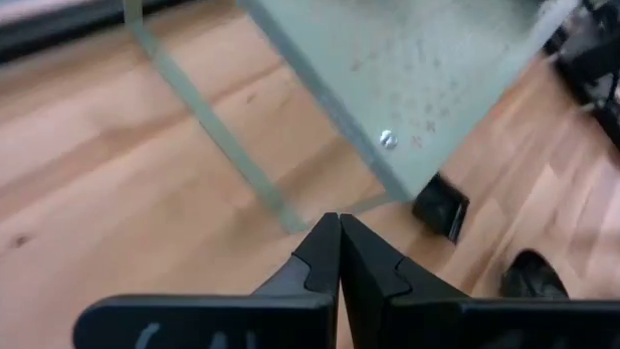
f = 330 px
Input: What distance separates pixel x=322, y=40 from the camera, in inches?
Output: approx. 6.0 in
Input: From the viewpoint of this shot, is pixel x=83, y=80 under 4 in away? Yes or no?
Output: no
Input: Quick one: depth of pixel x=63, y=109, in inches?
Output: approx. 9.2 in
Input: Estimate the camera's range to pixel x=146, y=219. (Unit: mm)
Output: approx. 236 mm
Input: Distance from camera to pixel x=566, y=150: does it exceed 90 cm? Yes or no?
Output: no
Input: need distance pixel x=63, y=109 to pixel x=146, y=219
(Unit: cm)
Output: approx. 9.9 cm
